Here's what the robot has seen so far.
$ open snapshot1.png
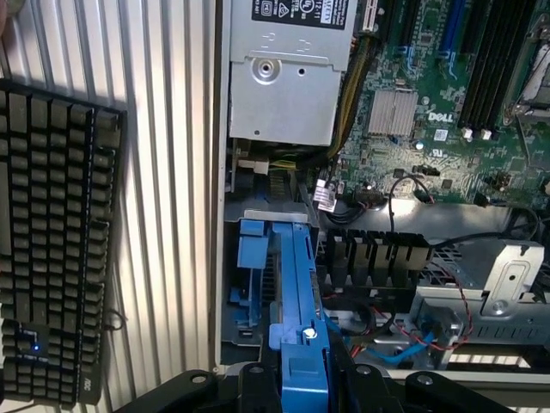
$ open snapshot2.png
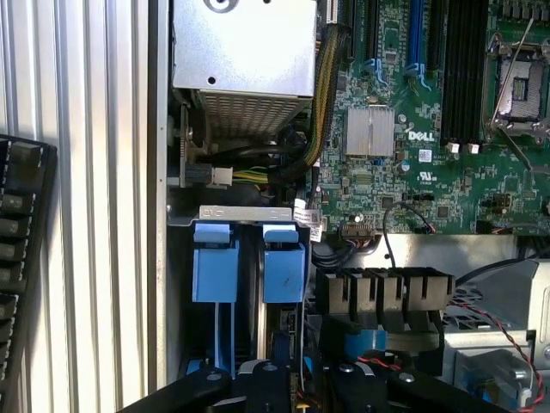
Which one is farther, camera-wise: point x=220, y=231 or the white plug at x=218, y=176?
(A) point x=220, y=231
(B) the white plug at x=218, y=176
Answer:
(B) the white plug at x=218, y=176
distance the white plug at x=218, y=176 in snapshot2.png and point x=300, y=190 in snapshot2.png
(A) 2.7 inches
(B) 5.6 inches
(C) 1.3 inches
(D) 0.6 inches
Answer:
(A) 2.7 inches
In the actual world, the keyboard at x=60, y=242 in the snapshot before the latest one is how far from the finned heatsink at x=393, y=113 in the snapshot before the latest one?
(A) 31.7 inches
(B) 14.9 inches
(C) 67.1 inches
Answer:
(B) 14.9 inches
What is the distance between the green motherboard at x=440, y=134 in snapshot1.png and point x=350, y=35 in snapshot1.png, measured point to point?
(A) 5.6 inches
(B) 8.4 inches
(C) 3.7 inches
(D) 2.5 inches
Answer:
(B) 8.4 inches
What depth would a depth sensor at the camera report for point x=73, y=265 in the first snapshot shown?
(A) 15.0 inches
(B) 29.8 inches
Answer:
(A) 15.0 inches
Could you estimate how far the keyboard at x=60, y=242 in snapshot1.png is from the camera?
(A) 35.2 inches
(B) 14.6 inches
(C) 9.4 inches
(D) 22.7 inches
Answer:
(B) 14.6 inches
